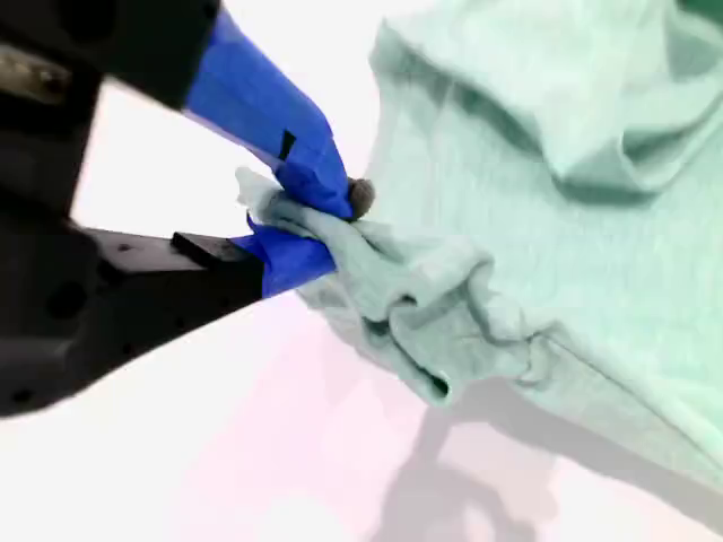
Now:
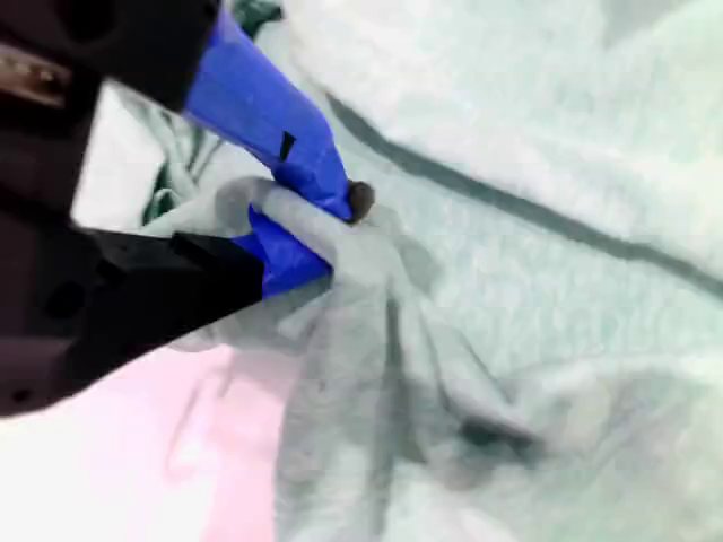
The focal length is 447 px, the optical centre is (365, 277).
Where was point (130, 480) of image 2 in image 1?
out of view
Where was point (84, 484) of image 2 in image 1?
out of view
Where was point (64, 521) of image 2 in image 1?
out of view
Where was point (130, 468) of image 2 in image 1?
out of view
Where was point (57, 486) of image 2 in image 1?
out of view
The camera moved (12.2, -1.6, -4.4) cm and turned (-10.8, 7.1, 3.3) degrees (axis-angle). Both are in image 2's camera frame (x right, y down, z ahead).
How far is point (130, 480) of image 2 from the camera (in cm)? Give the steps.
Match in image 1: out of view, so can't triangulate
Estimated depth ≈ 14.9 cm
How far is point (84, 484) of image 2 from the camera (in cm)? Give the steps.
Match in image 1: out of view, so can't triangulate
Estimated depth ≈ 16.7 cm
